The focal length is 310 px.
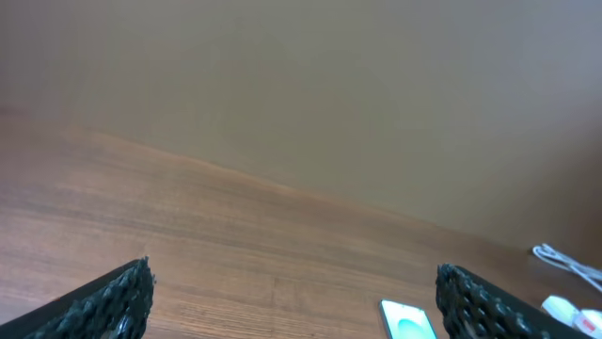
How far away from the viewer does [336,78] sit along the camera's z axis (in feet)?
1.917

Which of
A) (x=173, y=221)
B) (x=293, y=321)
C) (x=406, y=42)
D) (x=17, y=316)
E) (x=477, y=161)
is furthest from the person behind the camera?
(x=477, y=161)

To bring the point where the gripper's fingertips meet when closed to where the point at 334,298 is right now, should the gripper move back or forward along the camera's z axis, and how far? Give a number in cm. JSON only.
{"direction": "forward", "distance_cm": 30.9}

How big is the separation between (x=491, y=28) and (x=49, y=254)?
2.491 ft

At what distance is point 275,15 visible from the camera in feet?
1.742

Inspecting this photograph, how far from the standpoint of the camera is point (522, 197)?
734 mm

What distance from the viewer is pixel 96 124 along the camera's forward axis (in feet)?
1.916

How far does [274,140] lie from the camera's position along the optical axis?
626 mm

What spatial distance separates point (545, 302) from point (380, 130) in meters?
0.455

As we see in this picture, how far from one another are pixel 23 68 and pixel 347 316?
679 millimetres

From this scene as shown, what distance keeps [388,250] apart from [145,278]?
1.743ft

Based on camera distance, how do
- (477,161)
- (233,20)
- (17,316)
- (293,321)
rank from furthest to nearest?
(477,161)
(233,20)
(293,321)
(17,316)

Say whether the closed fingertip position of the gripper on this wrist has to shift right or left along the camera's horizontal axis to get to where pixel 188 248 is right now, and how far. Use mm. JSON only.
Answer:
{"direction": "left", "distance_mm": 145}

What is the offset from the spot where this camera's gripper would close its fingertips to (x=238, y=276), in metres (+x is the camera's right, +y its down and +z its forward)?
(-0.078, 0.098, 0.285)

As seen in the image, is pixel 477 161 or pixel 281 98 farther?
pixel 477 161

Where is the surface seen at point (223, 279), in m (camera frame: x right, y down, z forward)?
(-0.095, 0.132, 0.369)

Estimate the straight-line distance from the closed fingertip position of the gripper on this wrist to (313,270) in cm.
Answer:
36.4

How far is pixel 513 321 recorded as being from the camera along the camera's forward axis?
0.066 metres

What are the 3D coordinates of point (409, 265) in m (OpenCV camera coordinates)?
(0.193, 0.169, 0.543)

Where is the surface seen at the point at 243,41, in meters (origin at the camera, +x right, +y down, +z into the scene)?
(-0.105, -0.231, 0.545)

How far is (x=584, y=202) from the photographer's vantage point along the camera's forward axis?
0.756 metres

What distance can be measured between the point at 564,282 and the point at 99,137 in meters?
1.065

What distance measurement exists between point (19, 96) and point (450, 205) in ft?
3.010

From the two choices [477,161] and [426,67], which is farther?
[477,161]

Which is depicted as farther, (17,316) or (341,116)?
(341,116)

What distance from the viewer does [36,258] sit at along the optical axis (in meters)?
0.307

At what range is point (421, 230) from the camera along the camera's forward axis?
0.700m
